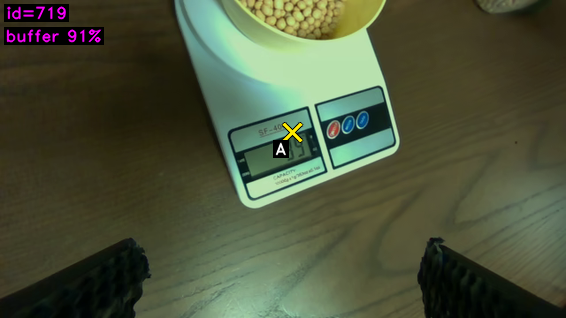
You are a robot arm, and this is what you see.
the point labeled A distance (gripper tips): 14 centimeters.
